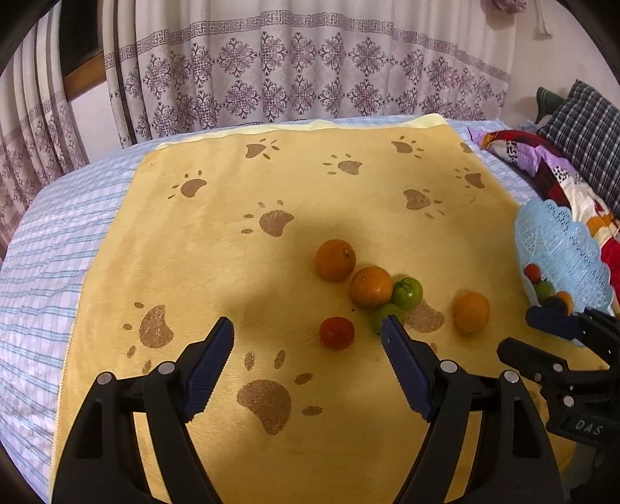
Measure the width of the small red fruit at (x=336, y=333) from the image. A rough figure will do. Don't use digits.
Three centimetres.
